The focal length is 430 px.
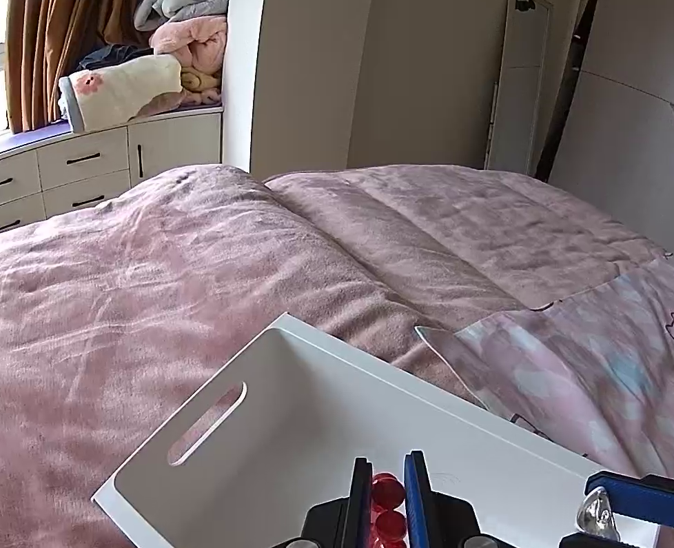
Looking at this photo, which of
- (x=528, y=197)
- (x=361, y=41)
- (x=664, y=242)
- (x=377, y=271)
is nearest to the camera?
(x=377, y=271)

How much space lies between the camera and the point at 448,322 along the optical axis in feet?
1.552

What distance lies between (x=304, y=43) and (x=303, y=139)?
0.349m

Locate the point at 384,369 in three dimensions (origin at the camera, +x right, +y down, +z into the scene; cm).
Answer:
(3.0, 6.0, 26.4)

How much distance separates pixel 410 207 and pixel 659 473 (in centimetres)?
65.3

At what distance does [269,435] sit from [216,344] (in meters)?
0.121

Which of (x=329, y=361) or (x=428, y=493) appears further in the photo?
(x=329, y=361)

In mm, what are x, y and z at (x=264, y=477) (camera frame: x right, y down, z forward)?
(-61, 157, 304)

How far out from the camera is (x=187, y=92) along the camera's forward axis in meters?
1.503

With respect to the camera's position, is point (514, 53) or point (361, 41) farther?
point (514, 53)

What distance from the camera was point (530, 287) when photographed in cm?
62.2

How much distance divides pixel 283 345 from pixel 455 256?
1.455ft

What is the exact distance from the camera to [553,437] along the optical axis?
0.327 metres

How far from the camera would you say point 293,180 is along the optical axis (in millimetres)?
895

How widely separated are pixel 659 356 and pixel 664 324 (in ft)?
0.439

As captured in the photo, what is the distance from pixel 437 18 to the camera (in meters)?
1.540

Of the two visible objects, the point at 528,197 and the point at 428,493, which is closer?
the point at 428,493

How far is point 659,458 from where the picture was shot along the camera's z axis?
314 millimetres

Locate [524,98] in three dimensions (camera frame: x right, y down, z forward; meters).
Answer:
(0.951, -0.984, 1.975)

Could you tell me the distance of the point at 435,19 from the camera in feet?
5.060

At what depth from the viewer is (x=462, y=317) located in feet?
1.583

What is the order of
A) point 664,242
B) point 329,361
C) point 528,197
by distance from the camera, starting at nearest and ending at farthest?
point 329,361
point 528,197
point 664,242

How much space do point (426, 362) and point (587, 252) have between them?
637 mm
